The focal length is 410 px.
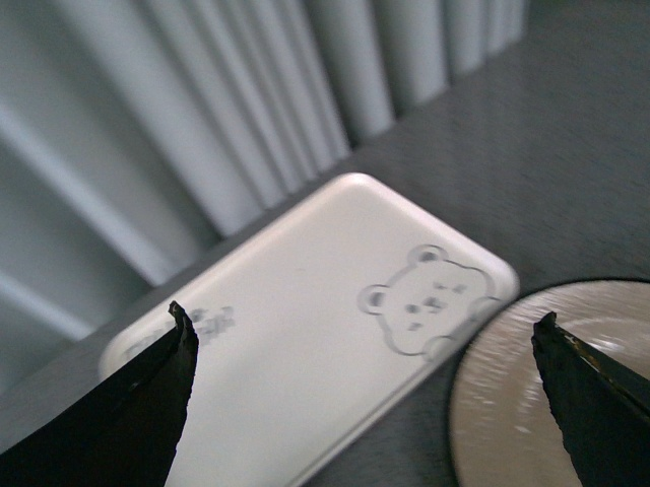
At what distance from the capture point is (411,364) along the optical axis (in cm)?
32.1

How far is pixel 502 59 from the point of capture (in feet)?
1.751

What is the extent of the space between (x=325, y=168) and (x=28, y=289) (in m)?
0.375

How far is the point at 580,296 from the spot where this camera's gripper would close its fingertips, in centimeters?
23.8

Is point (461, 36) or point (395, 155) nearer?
point (395, 155)

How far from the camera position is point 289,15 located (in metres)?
0.418

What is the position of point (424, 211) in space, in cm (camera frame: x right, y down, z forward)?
(9.8, -3.8, 40.1)

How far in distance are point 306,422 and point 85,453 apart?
28.5cm

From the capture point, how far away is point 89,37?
0.351 meters

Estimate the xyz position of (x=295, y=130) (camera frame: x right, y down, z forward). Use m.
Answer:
(-0.037, -0.148, 0.503)

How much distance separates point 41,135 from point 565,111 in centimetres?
53.6

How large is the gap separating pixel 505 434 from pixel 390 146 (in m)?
0.343

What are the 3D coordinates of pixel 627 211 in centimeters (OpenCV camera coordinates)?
(25.5, -3.2, 33.8)

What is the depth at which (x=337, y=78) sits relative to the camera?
0.503m

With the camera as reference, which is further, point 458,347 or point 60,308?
point 60,308

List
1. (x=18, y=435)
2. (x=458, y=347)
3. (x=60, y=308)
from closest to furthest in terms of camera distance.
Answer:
(x=458, y=347) < (x=18, y=435) < (x=60, y=308)

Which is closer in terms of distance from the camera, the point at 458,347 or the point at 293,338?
the point at 458,347

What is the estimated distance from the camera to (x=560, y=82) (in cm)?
47.0

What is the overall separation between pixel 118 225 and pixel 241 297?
0.574 ft

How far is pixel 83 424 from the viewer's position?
0.213 feet

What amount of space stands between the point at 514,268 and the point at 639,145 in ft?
0.581

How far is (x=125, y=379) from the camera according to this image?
76 millimetres

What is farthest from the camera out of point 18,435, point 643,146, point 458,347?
point 18,435

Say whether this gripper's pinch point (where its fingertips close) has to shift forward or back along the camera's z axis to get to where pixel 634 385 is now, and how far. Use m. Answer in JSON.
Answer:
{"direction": "back", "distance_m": 0.026}

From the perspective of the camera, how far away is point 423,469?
277 mm

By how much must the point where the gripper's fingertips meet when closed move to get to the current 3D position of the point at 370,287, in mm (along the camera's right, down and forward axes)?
(34, 14, 277)

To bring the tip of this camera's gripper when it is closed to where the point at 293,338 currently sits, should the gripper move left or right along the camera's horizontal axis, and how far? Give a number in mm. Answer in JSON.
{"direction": "left", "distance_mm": 38}
